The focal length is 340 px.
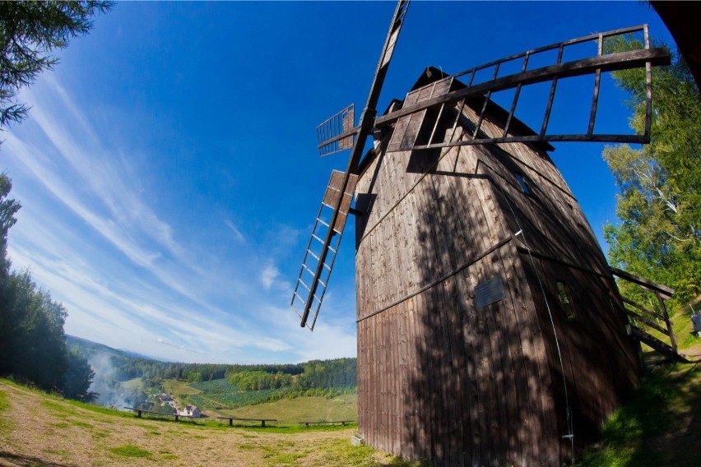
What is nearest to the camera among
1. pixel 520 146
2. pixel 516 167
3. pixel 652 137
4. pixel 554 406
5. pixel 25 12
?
pixel 554 406

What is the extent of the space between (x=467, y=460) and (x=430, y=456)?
134cm

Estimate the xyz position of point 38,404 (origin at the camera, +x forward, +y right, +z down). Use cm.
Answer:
(1814, -1686, 922)

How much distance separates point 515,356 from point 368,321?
6378mm

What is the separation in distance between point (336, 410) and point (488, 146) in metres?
51.7

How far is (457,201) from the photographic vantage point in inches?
361

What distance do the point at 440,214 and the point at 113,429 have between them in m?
18.1

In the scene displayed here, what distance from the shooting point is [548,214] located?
10094mm

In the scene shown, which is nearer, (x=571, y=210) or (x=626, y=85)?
(x=571, y=210)

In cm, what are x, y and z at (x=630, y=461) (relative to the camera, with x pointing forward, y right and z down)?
(592, 493, 402)

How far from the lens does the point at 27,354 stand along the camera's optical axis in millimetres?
44969

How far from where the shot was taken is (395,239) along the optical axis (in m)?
11.7

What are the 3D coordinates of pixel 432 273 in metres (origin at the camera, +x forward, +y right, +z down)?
(9.57, 2.33, 1.14)

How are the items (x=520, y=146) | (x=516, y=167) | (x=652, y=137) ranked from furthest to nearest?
(x=652, y=137) → (x=520, y=146) → (x=516, y=167)

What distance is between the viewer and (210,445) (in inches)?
604

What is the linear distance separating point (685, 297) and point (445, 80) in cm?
2496

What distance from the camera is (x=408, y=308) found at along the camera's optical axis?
1029cm

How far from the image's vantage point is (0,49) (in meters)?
7.79

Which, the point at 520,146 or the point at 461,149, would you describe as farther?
the point at 520,146

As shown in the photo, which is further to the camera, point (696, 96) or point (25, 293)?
point (25, 293)

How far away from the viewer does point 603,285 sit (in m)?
10.2

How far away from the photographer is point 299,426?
2912 cm

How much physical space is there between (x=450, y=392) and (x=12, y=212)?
5476cm
